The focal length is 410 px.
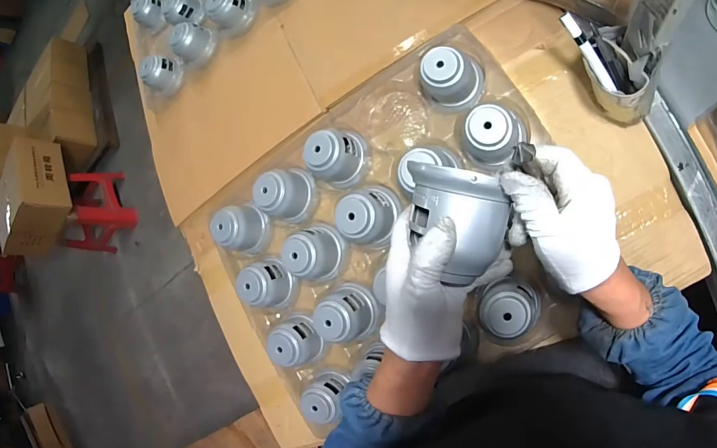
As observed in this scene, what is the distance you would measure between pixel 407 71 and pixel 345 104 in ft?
0.374

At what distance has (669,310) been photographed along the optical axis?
0.253 metres

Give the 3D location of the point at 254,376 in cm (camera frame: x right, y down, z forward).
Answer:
(-20.0, 29.0, 72.0)

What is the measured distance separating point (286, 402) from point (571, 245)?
60.8 centimetres

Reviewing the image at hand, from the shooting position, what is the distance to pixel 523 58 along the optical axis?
1.718 feet

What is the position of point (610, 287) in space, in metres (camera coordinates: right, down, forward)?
(0.186, 0.048, 0.258)

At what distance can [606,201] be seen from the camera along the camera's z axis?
0.237 meters

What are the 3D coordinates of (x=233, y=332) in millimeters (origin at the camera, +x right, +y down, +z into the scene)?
(-239, 206, 732)

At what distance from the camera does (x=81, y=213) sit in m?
1.688

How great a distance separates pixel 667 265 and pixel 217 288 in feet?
2.509

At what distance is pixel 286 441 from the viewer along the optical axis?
691mm

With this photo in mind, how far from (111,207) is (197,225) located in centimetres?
144.1

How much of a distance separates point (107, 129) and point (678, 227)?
8.383ft

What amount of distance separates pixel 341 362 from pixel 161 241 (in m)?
1.630

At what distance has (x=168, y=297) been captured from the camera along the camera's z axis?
188.0cm

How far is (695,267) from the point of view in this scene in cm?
41.9

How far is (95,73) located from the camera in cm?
208.0

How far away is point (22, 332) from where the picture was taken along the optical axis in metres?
2.780
